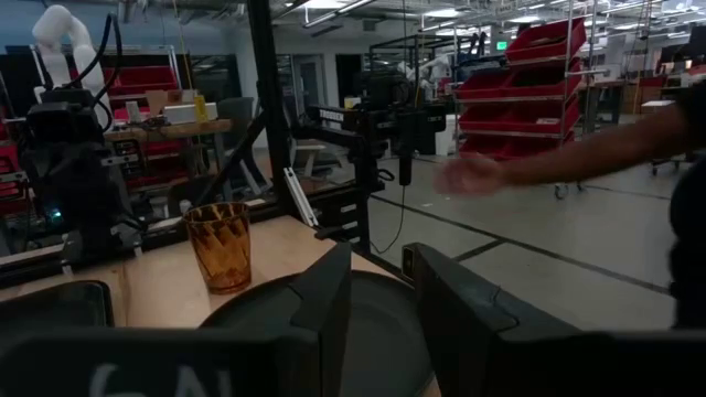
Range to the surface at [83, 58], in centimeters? about 176.6 centimeters
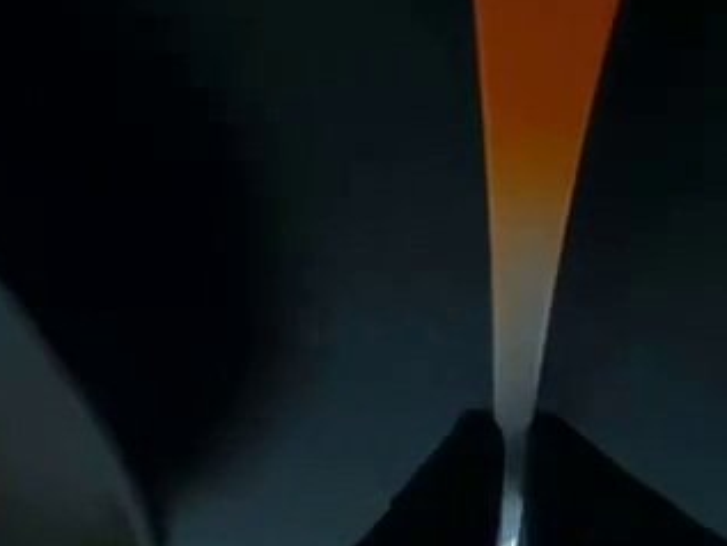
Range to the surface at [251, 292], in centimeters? about 14.0 centimeters
